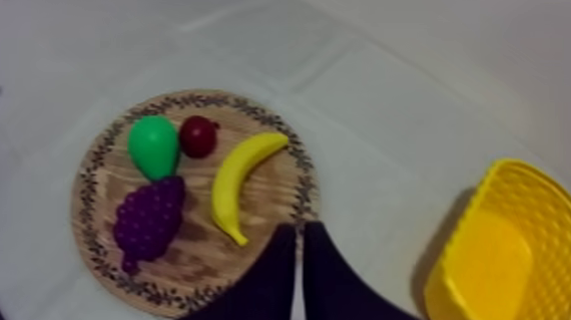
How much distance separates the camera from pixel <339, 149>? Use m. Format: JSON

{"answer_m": 0.514}

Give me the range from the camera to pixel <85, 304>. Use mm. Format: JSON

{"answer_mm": 372}

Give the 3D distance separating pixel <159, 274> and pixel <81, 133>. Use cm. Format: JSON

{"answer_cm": 23.5}

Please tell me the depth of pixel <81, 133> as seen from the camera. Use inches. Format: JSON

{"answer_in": 19.2}

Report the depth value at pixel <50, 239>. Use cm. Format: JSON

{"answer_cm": 40.5}

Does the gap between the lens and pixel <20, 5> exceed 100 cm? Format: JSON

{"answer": false}

